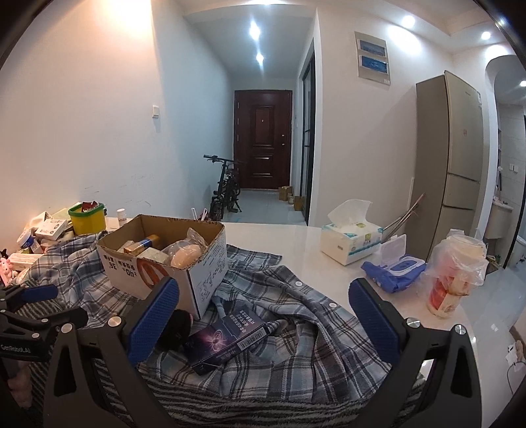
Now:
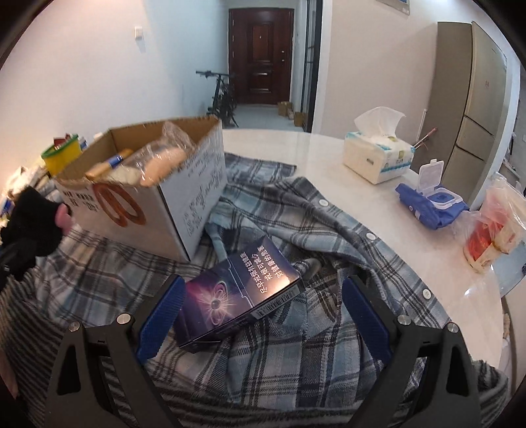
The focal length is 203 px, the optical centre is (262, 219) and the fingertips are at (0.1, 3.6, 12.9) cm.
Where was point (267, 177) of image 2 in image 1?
[258, 265]
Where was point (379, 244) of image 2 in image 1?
[339, 310]
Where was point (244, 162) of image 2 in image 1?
[241, 253]
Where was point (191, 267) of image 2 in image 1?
[201, 324]
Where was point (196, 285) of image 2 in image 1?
[203, 333]
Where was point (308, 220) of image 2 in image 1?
[283, 296]
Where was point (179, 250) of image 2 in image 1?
[194, 310]
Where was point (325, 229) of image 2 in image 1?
[293, 301]
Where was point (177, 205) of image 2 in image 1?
[196, 283]
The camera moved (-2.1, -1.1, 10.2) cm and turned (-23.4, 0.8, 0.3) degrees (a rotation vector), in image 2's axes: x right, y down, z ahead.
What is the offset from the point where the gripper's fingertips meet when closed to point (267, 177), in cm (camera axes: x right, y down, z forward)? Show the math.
In image 1: (258, 265)
Lens distortion: small
With the camera's turn undone = (258, 265) rotated by (23.4, -0.8, -0.3) degrees = (255, 181)
Parallax in x = 255 − 267 = -12 px
Pixels from centre = 255 − 262 = -7 px
Depth = (focal length × move right − pixels from centre × move ahead) ÷ parallax = (203 × (-2.1) − (-7) × 10.2) ÷ (-12) = (-426.3 − (-71.4)) ÷ (-12) = -354.9 ÷ (-12) = 29.6 cm
Right of the camera ≈ 0.8 cm
Down from the camera ≈ -6.3 cm
Offset = (right, down, depth) − fingertips = (0.8, -6.3, 29.6) − (0.1, 3.6, 12.9) = (0.7, -9.9, 16.7) cm
If I closed now, would that point be between the fingertips? no
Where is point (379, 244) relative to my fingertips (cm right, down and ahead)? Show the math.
In image 1: (339, 310)
Lens distortion: too large to triangulate
Depth by eye ≈ 20.5 cm
Right of the camera ≈ 13.6 cm
Down from the camera ≈ 2.9 cm
Offset = (right, down, depth) − fingertips = (13.6, 2.9, 20.5) − (0.1, 3.6, 12.9) = (13.5, -0.7, 7.6) cm
If I closed now, would that point be between the fingertips? no
